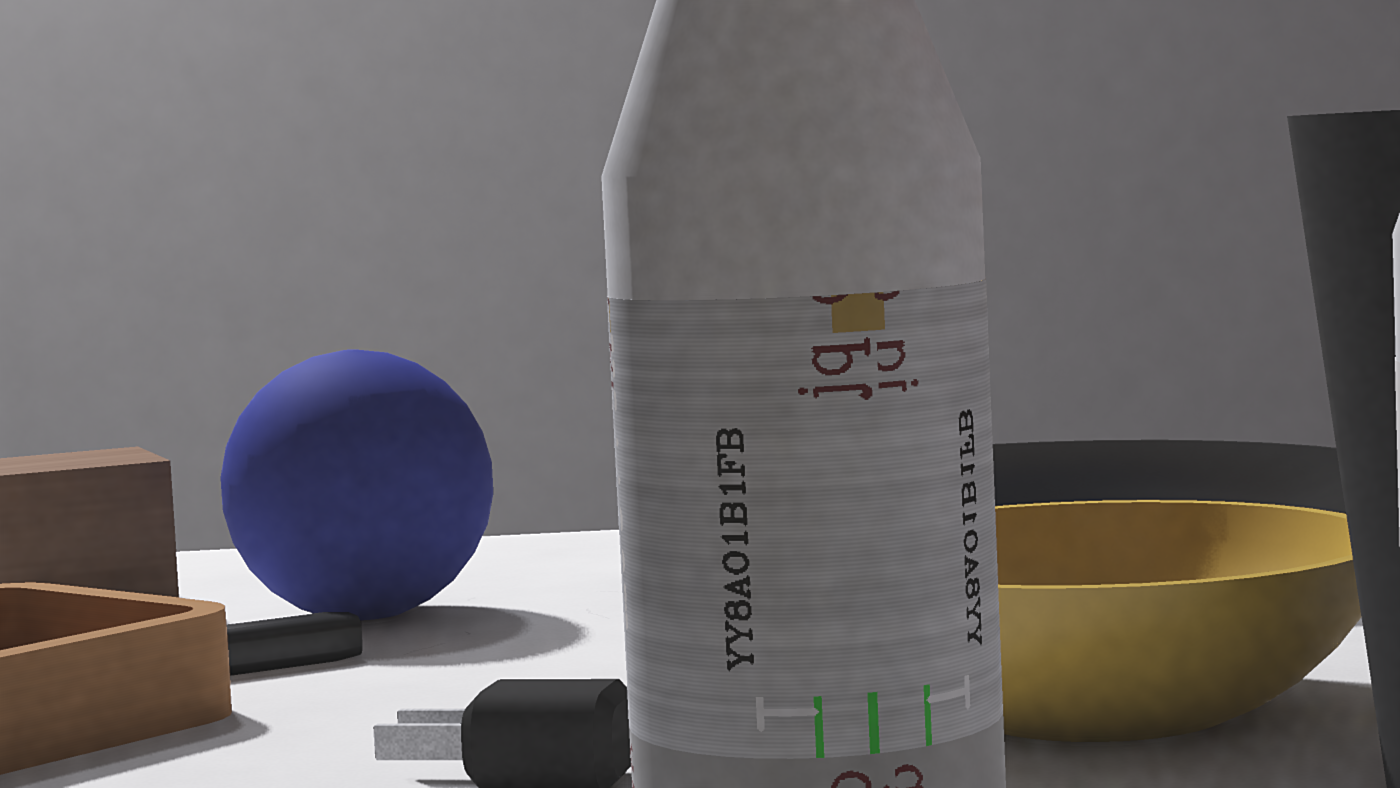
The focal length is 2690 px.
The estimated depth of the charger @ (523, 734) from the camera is 46.8 centimeters.
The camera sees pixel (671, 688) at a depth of 33.7 centimeters.
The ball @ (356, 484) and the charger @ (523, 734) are 17.4 centimeters apart.
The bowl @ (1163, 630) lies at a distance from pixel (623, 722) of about 9.6 centimeters.
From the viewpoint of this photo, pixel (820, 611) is 32.7 centimeters away.
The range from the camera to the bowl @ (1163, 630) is 46.1 centimeters.
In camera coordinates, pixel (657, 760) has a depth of 34.1 centimeters.
